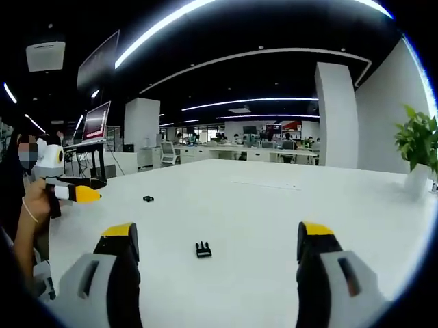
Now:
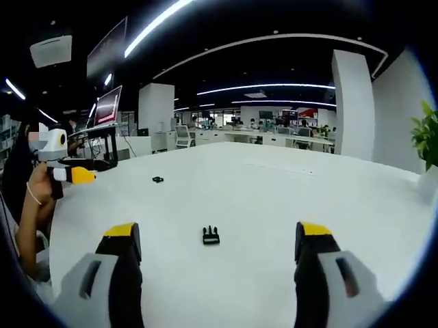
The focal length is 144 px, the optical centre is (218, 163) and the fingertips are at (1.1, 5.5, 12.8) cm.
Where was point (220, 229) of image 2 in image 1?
[211, 243]
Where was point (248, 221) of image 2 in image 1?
[236, 236]
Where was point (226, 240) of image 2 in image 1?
[218, 254]
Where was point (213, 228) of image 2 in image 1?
[205, 243]
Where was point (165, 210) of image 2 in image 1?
[159, 228]
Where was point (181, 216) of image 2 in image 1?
[175, 234]
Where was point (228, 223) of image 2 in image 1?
[219, 238]
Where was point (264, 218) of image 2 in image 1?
[250, 232]
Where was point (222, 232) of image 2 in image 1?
[213, 247]
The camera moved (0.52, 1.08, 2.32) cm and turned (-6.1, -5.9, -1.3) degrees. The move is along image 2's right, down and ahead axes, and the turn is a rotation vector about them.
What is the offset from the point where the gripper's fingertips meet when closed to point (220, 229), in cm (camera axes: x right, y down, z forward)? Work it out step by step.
Same point in image 1: (211, 243)
Lens distortion: too large to triangulate
Estimated depth ≈ 18.5 cm
Right of the camera ≈ 0.3 cm
Down from the camera ≈ 9.1 cm
Offset = (right, down, depth) - fingertips = (0.3, 9.1, 18.5) - (1.1, 5.5, 12.8) = (-0.8, 3.6, 5.7) cm
Between the fingers? no
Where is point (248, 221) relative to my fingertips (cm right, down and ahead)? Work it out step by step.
Same point in image 1: (236, 236)
Lens distortion: small
With the camera's turn undone = (236, 236) rotated by (6.1, 5.9, 1.3) degrees = (249, 219)
Shift in y = 219 - 221 = -2 px, too small to triangulate
Estimated depth ≈ 20.0 cm
Right of the camera ≈ 4.5 cm
Down from the camera ≈ 8.8 cm
Offset = (right, down, depth) - fingertips = (4.5, 8.8, 20.0) - (1.1, 5.5, 12.8) = (3.4, 3.3, 7.2) cm
Between the fingers? no
